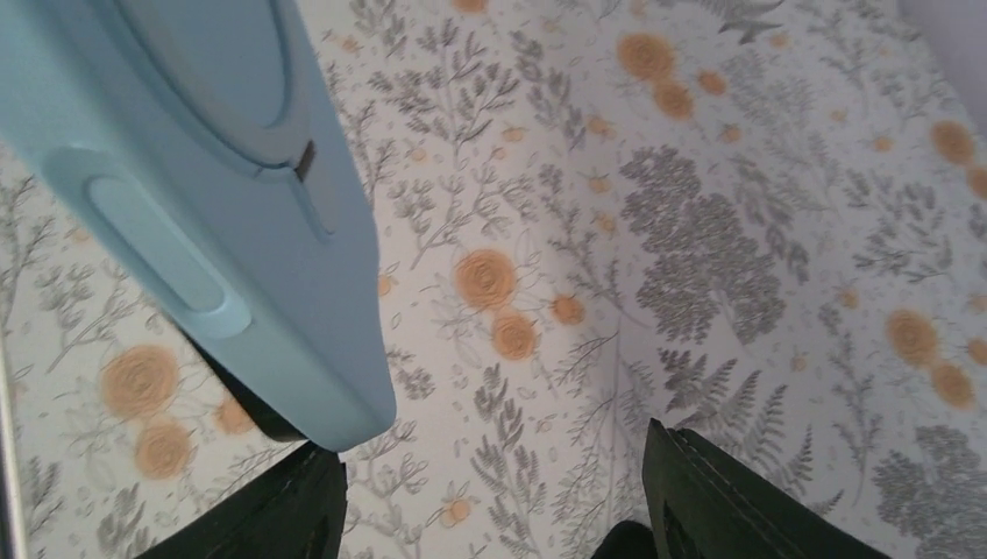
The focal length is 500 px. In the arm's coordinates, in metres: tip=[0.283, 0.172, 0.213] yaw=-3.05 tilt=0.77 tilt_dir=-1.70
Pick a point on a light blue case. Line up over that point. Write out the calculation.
Light blue case: pixel (169, 121)
Where the gripper would land: (435, 447)
Offset right in the picture: about -0.048 m
Offset up in the picture: about 0.039 m
Picture right, in the arm's axes = (cos(yaw), sin(yaw)) = (cos(-3.05), sin(-3.05)) = (-0.996, -0.091)
Picture up, in the arm's axes = (-sin(yaw), cos(yaw)) = (0.091, -0.996)
Move = offset right * picture right + offset up * picture up = -0.048 * (-0.996, -0.091) + 0.039 * (0.091, -0.996) = (0.051, -0.034) m
New position = tip + move = (0.283, 0.172) + (0.051, -0.034) = (0.334, 0.138) m
Distance to move = sqrt(0.051^2 + (-0.034)^2) = 0.061 m
Lined up before the move (within 0.02 m)? 0.061 >= 0.02, so no
